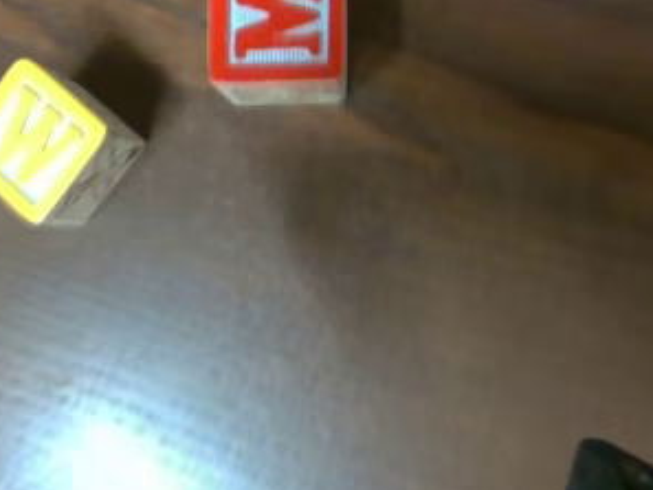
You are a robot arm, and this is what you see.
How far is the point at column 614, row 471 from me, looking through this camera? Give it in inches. 3.6 inches
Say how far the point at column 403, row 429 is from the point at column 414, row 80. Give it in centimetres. 8.9 centimetres
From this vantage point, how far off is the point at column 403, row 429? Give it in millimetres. 189 millimetres
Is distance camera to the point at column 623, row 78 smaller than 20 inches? yes
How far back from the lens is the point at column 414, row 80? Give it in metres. 0.187 metres
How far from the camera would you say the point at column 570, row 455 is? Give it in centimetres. 18.8 centimetres
